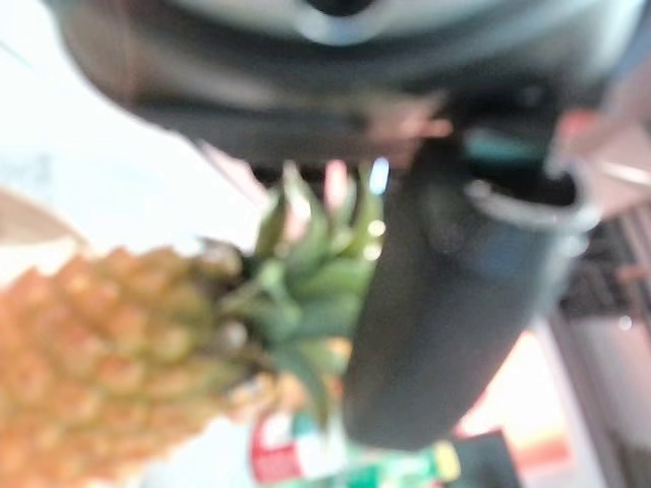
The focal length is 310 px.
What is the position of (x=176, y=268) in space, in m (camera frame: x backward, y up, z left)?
(-0.125, -0.005, 0.067)

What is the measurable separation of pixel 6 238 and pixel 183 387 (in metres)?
0.156

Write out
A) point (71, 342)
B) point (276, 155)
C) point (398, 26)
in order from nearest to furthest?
1. point (398, 26)
2. point (276, 155)
3. point (71, 342)

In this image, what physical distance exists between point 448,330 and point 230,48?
52mm

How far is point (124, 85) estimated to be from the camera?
46 millimetres

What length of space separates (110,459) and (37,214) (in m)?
0.173

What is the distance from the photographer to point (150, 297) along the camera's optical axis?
115 millimetres

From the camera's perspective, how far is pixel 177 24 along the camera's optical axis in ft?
0.121

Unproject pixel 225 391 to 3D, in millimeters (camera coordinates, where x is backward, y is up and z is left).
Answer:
(-122, -54, 46)

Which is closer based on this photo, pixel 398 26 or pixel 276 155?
pixel 398 26

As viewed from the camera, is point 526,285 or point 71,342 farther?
point 71,342

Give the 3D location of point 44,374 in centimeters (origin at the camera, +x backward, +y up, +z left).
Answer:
(-9.6, -3.8, 9.4)

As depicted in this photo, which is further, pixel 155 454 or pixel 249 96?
pixel 155 454

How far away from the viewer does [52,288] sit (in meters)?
0.111

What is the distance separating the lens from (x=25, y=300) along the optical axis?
10.5cm

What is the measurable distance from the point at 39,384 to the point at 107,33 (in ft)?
0.362

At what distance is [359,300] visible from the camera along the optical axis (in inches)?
2.77

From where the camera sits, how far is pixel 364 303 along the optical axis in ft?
0.223

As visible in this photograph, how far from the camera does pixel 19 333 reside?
9.9cm

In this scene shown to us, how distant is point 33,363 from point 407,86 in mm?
132

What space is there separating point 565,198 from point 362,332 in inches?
1.81

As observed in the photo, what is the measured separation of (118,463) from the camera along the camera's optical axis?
0.351 ft

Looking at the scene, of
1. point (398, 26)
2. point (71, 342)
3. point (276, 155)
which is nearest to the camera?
point (398, 26)
